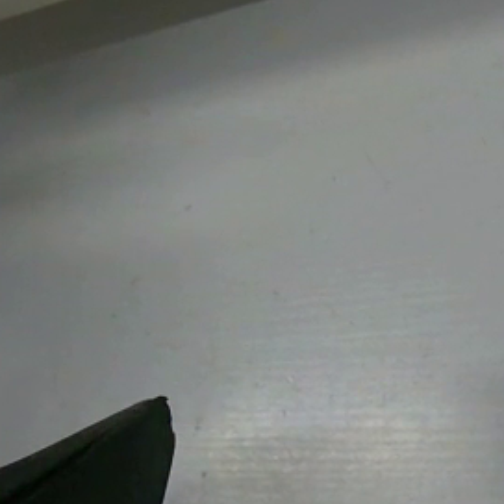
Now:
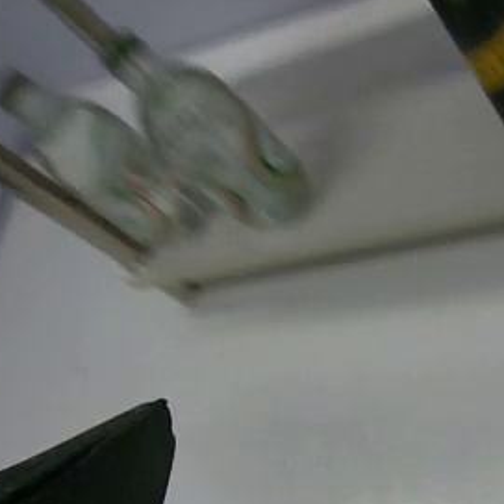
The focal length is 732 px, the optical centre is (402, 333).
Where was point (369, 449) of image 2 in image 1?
[47, 317]
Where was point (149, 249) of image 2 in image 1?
out of view
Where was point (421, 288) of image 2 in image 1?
[122, 87]
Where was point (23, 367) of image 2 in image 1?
out of view
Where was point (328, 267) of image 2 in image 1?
out of view
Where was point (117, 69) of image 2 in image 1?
out of view
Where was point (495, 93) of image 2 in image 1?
out of view
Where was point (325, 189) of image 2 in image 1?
out of view
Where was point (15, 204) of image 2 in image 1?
out of view
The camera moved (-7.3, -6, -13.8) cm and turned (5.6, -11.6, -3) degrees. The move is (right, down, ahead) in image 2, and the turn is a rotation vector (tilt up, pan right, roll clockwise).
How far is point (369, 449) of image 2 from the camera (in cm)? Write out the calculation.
Match in image 1: (47, 317)
Lens distortion: small
Corrected for the turn = (47, 317) rotated by (-5.6, 11.6, 3) degrees = (215, 374)
Parallax in x = 215 − 369 = -154 px
Pixels from centre = 215 − 402 = -187 px
Depth = (focal length × move right − pixels from centre × move ahead) ÷ parallax = (732 × (-7.3) − (-187) × (-13.8)) ÷ (-154) = (-5343.6 − 2580.6) ÷ (-154) = -7924.2 ÷ (-154) = 51.5 cm
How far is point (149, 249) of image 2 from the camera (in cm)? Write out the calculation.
Match in image 1: out of view, so can't triangulate
Depth ≈ 60.0 cm
